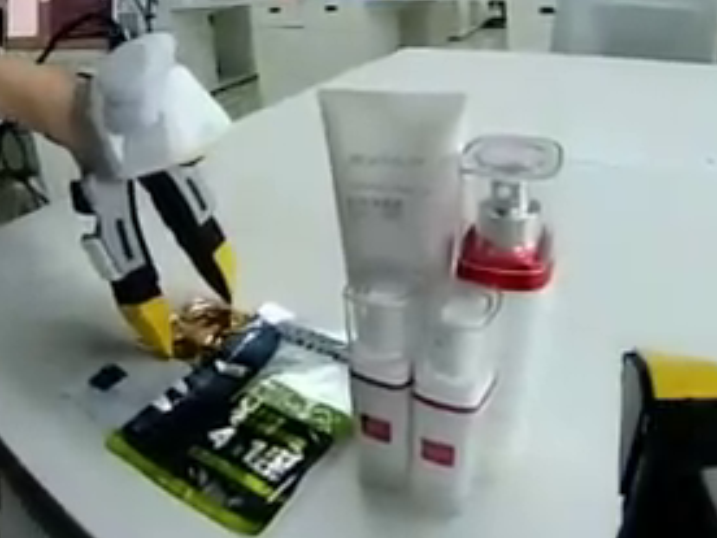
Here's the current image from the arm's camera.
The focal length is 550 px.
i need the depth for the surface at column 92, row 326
38.5 centimetres
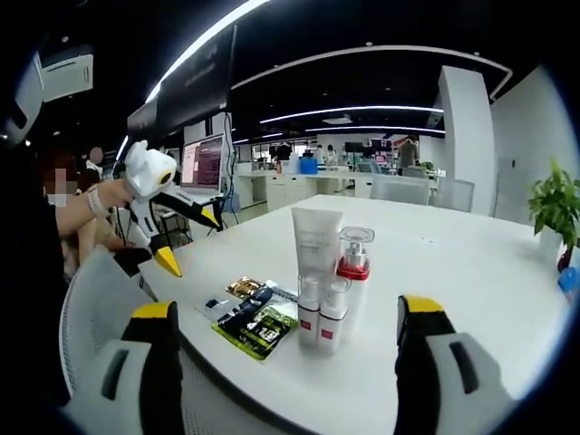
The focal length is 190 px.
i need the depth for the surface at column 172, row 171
24.6 centimetres
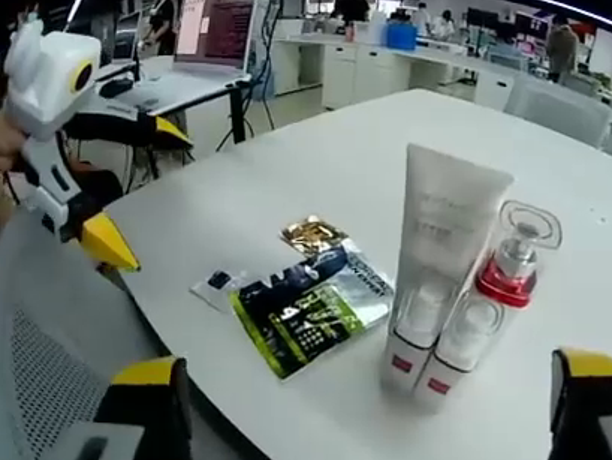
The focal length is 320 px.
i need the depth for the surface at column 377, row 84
255.7 centimetres
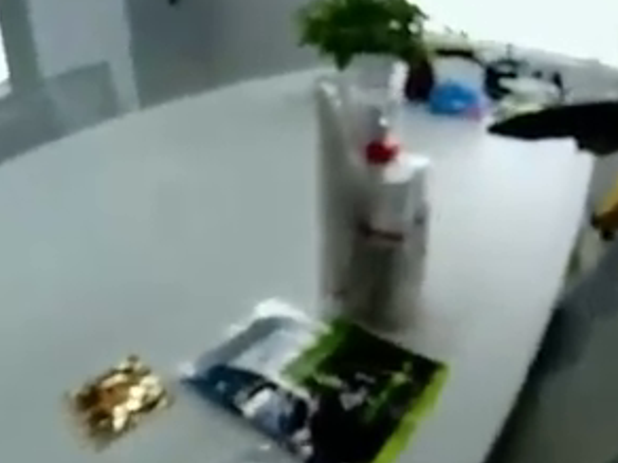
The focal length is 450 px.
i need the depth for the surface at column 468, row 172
65.7 centimetres
